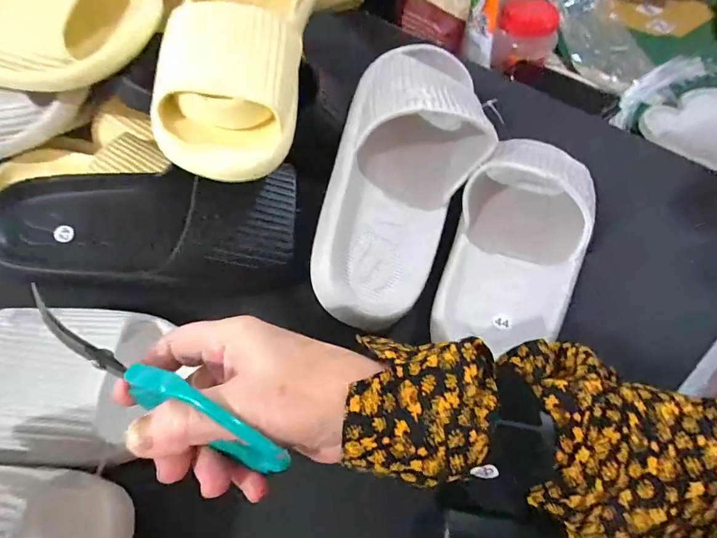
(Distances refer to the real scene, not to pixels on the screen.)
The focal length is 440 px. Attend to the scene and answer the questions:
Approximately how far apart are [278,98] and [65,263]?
0.204 m

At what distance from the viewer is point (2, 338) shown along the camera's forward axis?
0.261m

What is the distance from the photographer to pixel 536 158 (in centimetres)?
38.3

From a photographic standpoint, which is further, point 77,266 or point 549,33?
point 549,33

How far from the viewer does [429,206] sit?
1.215ft

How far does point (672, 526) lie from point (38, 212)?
17.34 inches

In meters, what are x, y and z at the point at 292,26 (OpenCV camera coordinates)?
(-0.052, -0.192, 0.348)

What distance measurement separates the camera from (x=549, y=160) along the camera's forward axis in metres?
0.380

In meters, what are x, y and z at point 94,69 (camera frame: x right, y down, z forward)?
(-0.200, -0.152, 0.334)

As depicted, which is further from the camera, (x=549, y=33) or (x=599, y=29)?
(x=599, y=29)

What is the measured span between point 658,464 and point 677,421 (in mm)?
25

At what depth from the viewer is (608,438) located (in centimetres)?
21.0

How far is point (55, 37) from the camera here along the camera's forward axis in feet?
1.067

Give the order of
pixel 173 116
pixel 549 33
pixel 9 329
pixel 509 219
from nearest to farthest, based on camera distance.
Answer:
1. pixel 9 329
2. pixel 173 116
3. pixel 509 219
4. pixel 549 33

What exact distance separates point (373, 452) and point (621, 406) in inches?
5.00

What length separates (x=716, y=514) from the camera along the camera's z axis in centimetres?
20.6

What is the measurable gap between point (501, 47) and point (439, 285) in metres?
0.529

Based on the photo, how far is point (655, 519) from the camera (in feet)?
0.667

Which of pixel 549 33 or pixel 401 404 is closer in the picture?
pixel 401 404

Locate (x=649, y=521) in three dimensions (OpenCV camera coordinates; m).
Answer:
(0.136, 0.118, 0.205)

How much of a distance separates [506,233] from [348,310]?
0.174 metres

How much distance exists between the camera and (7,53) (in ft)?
1.060

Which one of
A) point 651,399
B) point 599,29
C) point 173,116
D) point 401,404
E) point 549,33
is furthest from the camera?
point 599,29
